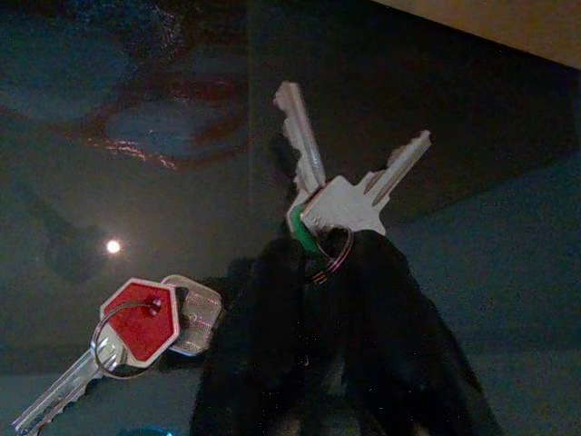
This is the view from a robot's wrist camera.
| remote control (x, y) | Not in this picture |
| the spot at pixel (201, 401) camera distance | 60 mm |
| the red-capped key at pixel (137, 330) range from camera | 91 mm |
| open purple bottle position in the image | Can't see any open purple bottle |
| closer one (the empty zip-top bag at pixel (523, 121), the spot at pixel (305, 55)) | Can't see any empty zip-top bag |
